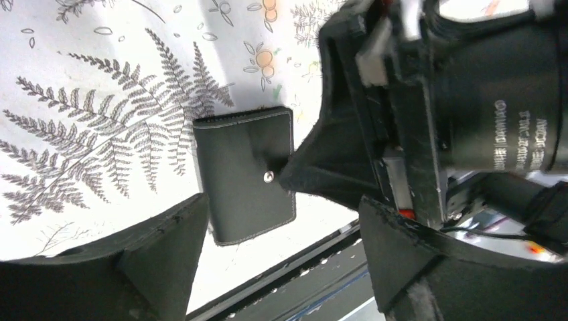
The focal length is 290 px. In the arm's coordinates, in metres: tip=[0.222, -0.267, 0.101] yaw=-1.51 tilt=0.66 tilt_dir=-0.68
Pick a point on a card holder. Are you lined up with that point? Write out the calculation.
Card holder: at (243, 140)
Where the gripper would land, going straight down: (235, 153)
Offset right in the image ≈ 0.008 m
Offset up in the image ≈ 0.010 m
Image right, in the arm's axes = (cos(yaw), sin(yaw)) = (cos(-1.51), sin(-1.51)) = (0.061, -0.998)
Image up, in the arm's axes = (-sin(yaw), cos(yaw)) = (0.998, 0.061)
Move = offset right × image right + offset up × image up = 0.008 × (0.061, -0.998) + 0.010 × (0.998, 0.061) = (0.010, -0.007) m
Target = tip + move = (0.222, -0.267) + (0.010, -0.007) = (0.232, -0.274) m
Length of the move = √(0.010² + (-0.007)²) = 0.012 m
Lined up (within 0.02 m)? 0.012 < 0.02, so yes
